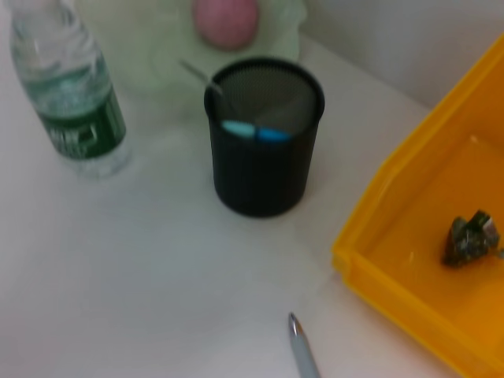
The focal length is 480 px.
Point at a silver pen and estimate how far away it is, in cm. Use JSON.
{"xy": [305, 361], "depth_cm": 32.7}
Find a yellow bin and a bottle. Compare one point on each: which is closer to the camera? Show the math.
Yellow bin: pixel (445, 173), depth ≈ 42.3 cm
Bottle: pixel (60, 66), depth ≈ 31.5 cm
Comparison: 31.5 < 42.3
Closer: bottle
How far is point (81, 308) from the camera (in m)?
0.347
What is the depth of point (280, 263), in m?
0.372
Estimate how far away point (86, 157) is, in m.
0.383
